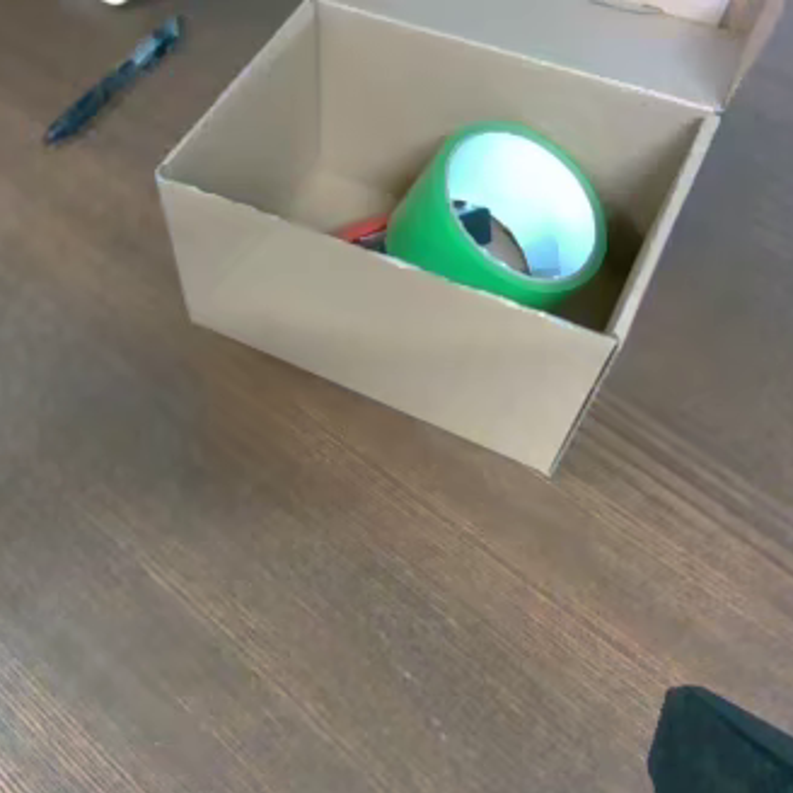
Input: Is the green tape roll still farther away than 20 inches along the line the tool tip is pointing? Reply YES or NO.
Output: NO
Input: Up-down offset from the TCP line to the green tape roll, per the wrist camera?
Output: Jog 1.2 inches up.
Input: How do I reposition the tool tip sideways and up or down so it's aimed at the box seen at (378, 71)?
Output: Move 1.8 inches to the right and 2.9 inches up to align with the box.
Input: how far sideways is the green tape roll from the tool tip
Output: 3.9 inches to the right.
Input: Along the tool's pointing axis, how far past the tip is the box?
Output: Estimated 14.5 inches.
